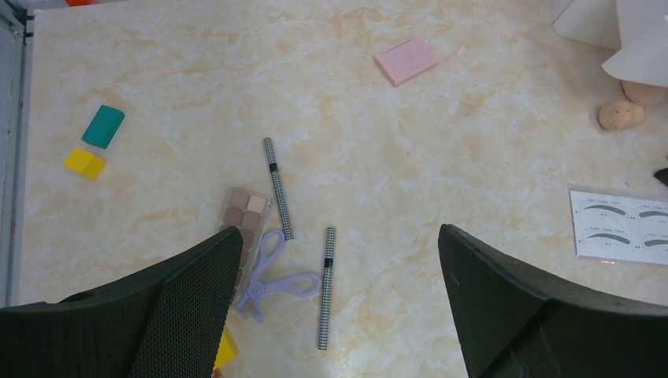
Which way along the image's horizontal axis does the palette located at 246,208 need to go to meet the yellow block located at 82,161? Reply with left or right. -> left
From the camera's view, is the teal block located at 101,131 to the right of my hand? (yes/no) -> no
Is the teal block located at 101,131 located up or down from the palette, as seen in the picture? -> up
